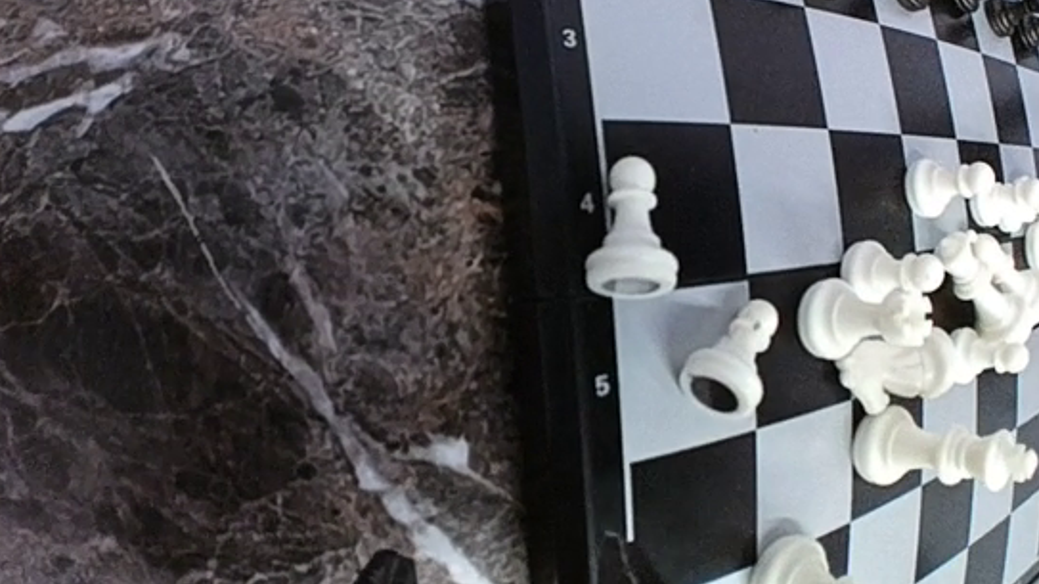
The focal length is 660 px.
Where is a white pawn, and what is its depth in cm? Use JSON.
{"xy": [632, 267], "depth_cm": 10.6}
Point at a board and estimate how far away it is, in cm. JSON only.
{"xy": [781, 104], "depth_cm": 13.7}
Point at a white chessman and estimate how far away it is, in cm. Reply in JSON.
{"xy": [793, 579], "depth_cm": 11.7}
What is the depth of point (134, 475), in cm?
10.1
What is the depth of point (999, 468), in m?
0.107
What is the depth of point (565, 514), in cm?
11.3
